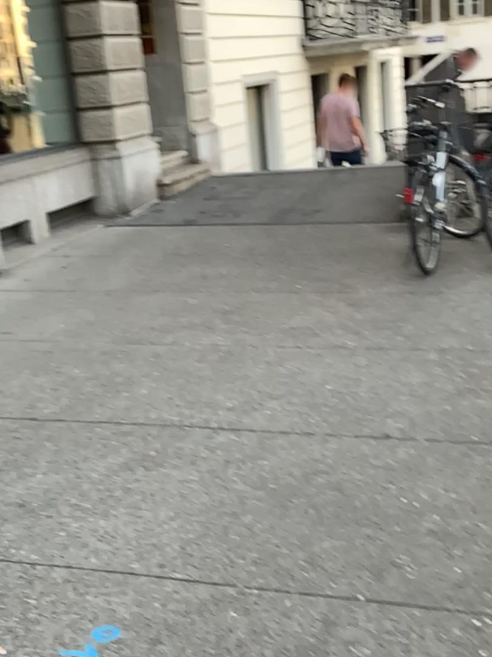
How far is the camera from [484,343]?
4683mm

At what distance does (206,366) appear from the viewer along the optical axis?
4.68 metres

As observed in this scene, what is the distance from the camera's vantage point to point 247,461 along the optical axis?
3582 millimetres

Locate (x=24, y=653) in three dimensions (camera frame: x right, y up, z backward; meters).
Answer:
(-0.57, -0.83, -2.49)

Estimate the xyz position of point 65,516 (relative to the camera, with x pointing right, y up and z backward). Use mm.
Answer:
(-600, -627, -3239)

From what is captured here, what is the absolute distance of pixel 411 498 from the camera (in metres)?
3.20

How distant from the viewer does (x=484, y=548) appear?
2848mm

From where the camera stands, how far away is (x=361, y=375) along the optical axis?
4.38m

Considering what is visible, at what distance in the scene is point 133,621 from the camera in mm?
2599

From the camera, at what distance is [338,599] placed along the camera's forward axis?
8.67 ft

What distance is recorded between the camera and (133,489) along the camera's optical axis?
3.42m
